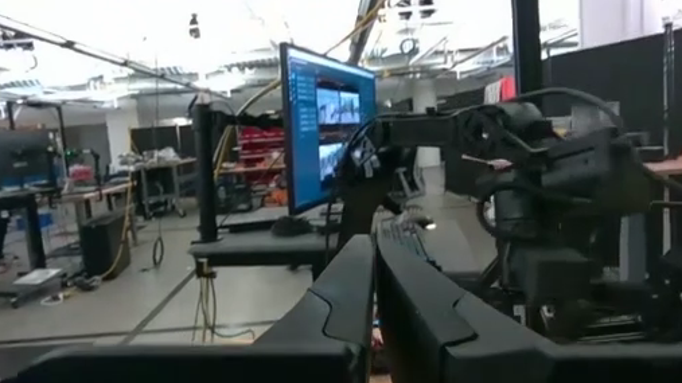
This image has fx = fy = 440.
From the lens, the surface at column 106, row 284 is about 385.1cm away.
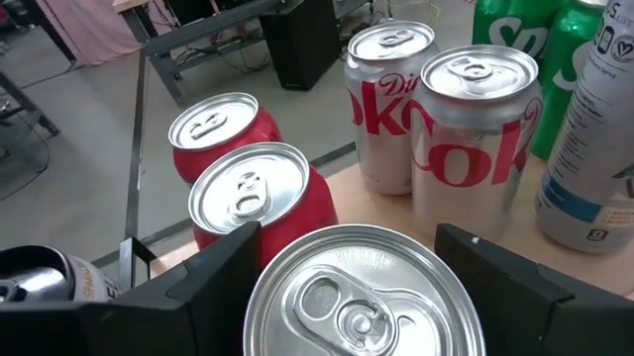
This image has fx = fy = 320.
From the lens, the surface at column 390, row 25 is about 21.9cm away.
